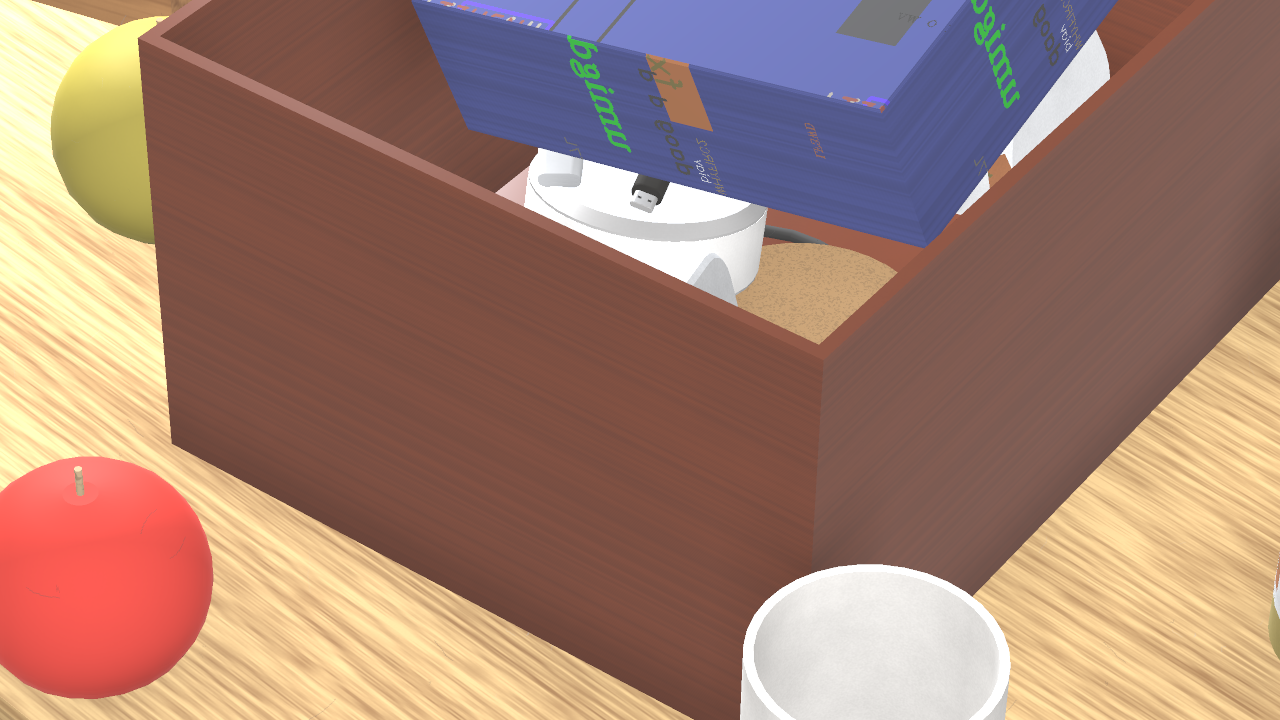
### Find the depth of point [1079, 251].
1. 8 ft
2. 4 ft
2

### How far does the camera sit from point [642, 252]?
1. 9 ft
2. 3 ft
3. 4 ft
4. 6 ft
3

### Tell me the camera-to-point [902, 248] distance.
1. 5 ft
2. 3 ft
1

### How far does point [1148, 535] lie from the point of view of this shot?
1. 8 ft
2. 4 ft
2

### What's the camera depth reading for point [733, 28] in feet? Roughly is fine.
4 ft

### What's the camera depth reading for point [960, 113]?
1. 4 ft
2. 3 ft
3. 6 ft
1

